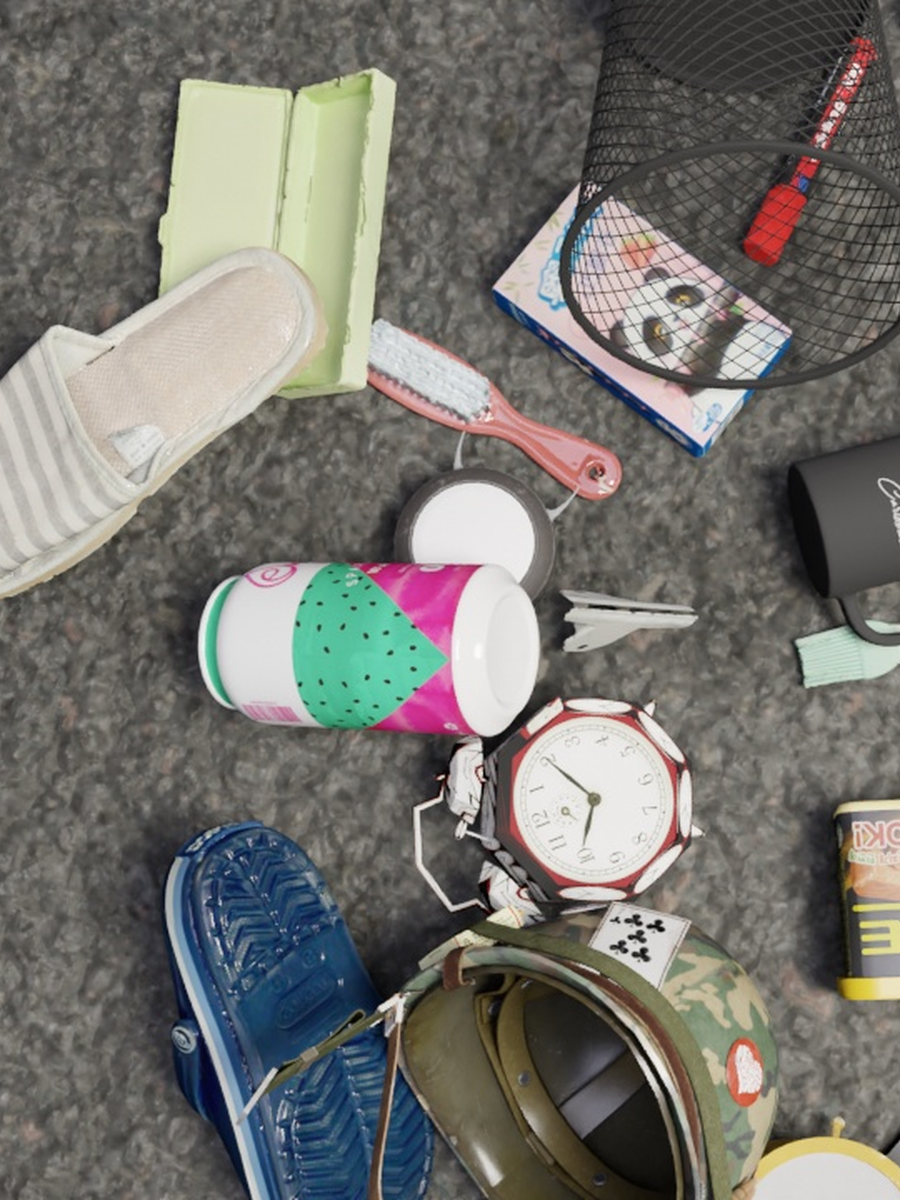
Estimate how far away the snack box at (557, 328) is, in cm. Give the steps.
Edge pixels: (527, 243), (736, 415)
Physical size parallel to the image plane ≈ 15.6 cm
Size in the image = √((736 - 527)² + (415 - 243)²) = 271 px
Focal length ≈ 1530 px
Distance from the camera = focal length × physical size / size in the image = 1530 × 15.6 / 271 = 88.1 cm
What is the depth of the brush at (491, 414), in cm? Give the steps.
Edge pixels: (369, 348), (621, 478)
Physical size parallel to the image plane ≈ 16.2 cm
Size in the image = √((621 - 369)² + (478 - 348)²) = 284 px
Distance from the camera = focal length × physical size / size in the image = 1530 × 16.2 / 284 = 87.3 cm
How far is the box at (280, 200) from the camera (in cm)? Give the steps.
Edge pixels: (315, 84), (284, 397)
Physical size parallel to the image plane ≈ 18.2 cm
Size in the image = √((315 - 284)² + (397 - 84)²) = 315 px
Distance from the camera = focal length × physical size / size in the image = 1530 × 18.2 / 315 = 88.4 cm
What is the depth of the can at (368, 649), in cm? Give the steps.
Edge pixels: (195, 640), (542, 651)
Physical size parallel to the image plane ≈ 18.3 cm
Size in the image = √((542 - 195)² + (651 - 640)²) = 347 px
Distance from the camera = focal length × physical size / size in the image = 1530 × 18.3 / 347 = 80.7 cm
